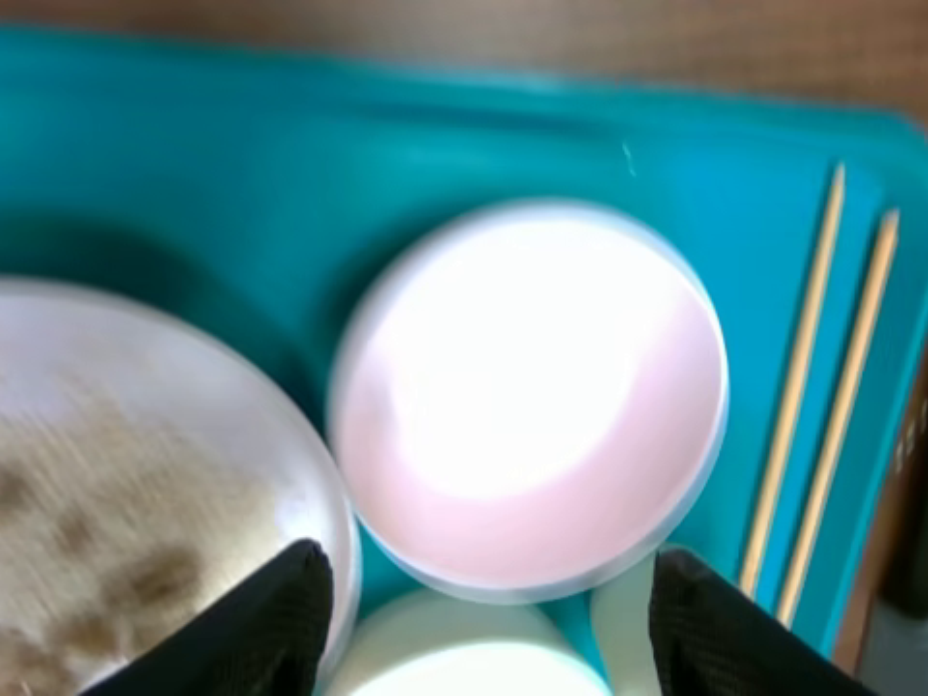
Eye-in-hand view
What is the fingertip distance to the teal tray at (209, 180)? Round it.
around 0.15 m
